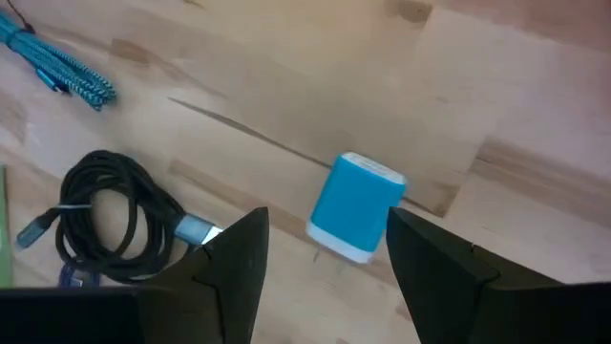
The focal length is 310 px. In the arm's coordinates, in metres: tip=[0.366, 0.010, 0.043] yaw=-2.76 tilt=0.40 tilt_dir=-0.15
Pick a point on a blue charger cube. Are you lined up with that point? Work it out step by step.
Blue charger cube: pixel (364, 189)
Going straight down, the gripper lands at: (356, 196)
Gap right in the picture ≈ 0.004 m
Gap up in the picture ≈ 0.004 m
Picture right, in the arm's axes = (cos(yaw), sin(yaw)) = (cos(-2.76), sin(-2.76)) = (-0.928, -0.372)
Picture up, in the arm's axes = (-sin(yaw), cos(yaw)) = (0.372, -0.928)
Move = gap right × picture right + gap up × picture up = 0.004 × (-0.928, -0.372) + 0.004 × (0.372, -0.928) = (-0.002, -0.005) m
Goal = tip + move = (0.366, 0.010) + (-0.002, -0.005) = (0.364, 0.005) m
Distance to move = √((-0.002)² + (-0.005)²) = 0.005 m
Lined up (within 0.02 m)? 0.005 < 0.02, so yes
